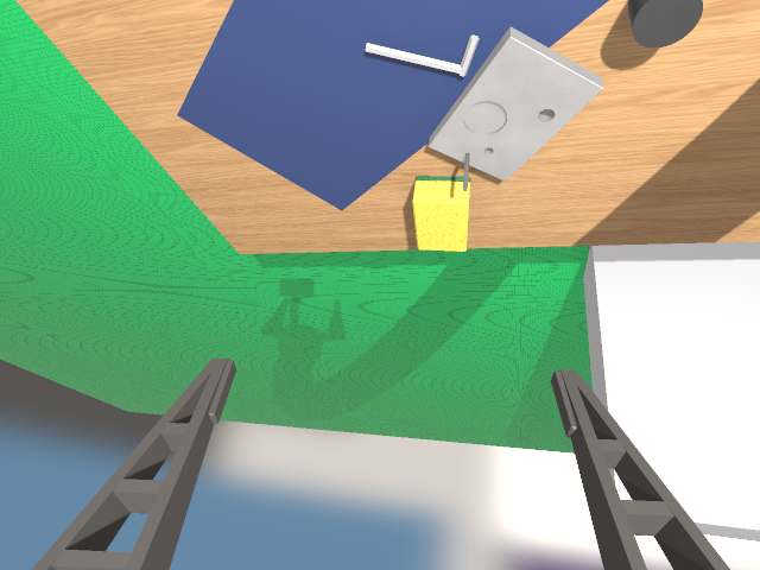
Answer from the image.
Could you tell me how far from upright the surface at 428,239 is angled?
90°
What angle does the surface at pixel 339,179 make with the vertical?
90°
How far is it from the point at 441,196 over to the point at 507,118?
107 mm
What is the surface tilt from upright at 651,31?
90°
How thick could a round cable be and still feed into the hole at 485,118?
38 mm
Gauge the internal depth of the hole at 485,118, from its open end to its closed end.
3 mm
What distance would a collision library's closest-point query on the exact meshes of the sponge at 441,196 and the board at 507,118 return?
25 mm
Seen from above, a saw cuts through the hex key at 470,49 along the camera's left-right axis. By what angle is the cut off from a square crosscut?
86°
